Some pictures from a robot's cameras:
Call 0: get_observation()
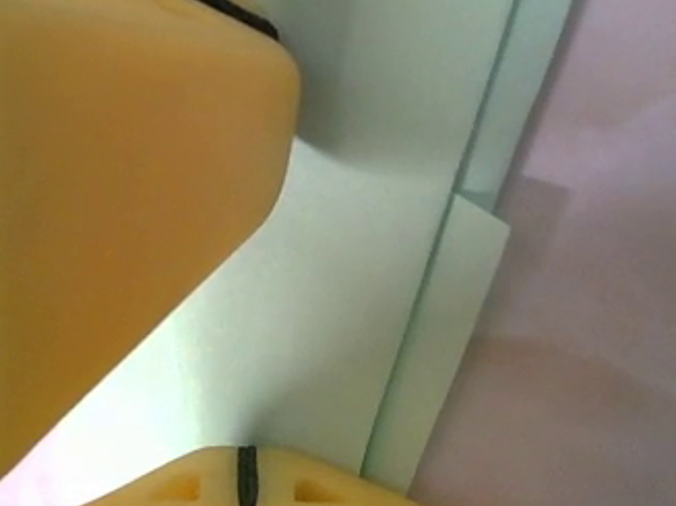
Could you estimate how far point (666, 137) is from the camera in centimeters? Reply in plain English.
The distance between the lens and point (666, 137) is 6.4 centimetres.
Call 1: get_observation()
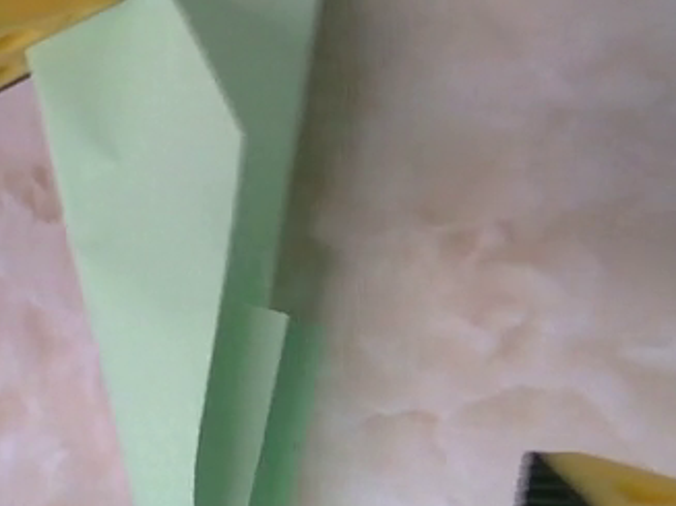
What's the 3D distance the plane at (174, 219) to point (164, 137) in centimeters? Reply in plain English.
Point (164, 137) lies at a distance from the plane at (174, 219) of about 1.7 centimetres.
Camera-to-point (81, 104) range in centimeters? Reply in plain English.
The z-distance from the camera to point (81, 104) is 17.1 centimetres.
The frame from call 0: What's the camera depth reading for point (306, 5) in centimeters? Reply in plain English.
The camera sees point (306, 5) at a depth of 7.5 centimetres.
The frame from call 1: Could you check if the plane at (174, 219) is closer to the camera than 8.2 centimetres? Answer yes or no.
No
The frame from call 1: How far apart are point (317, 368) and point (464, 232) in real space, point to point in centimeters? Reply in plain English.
From point (317, 368) to point (464, 232) it is 5.1 centimetres.
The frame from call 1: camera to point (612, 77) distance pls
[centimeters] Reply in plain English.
The camera sees point (612, 77) at a depth of 16.0 centimetres.
